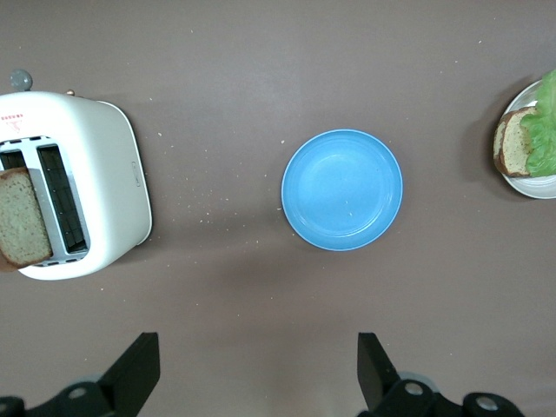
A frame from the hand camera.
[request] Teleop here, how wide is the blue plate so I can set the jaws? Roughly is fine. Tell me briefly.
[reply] Maybe 8 inches.
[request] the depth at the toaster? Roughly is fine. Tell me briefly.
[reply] Around 15 inches.
